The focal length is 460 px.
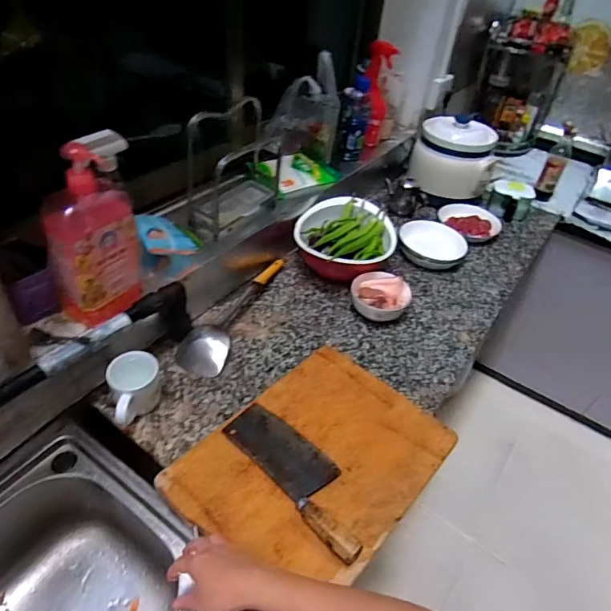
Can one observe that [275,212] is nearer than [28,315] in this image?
No

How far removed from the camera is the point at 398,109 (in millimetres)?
1372

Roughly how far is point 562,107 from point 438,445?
5.067 ft

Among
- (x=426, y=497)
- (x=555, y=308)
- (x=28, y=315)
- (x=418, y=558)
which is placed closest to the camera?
(x=28, y=315)

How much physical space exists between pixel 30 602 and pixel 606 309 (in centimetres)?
175.8

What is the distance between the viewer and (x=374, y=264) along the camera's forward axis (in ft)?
3.361

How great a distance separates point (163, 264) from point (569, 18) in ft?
5.123

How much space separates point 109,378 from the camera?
2.361ft

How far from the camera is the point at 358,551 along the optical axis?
0.597m

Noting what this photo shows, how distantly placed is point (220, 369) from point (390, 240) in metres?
0.488

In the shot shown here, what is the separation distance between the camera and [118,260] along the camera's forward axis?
0.702 m

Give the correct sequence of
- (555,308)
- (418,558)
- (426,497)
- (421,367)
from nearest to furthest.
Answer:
1. (421,367)
2. (418,558)
3. (426,497)
4. (555,308)

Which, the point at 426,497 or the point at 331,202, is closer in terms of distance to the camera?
the point at 331,202

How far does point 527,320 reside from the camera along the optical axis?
1.914 meters

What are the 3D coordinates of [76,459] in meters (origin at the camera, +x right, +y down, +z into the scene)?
(-0.357, 0.239, 0.720)

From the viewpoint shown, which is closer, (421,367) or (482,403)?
(421,367)

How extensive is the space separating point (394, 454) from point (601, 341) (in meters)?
1.315

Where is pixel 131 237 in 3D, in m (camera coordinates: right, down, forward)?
(-0.265, -0.103, 0.703)

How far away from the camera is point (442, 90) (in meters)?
1.374

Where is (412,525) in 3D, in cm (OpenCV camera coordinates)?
(34.8, 71.5, 150.0)

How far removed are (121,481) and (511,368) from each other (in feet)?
5.901

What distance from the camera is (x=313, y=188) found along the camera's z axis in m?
1.132

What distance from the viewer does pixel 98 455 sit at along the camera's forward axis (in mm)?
720
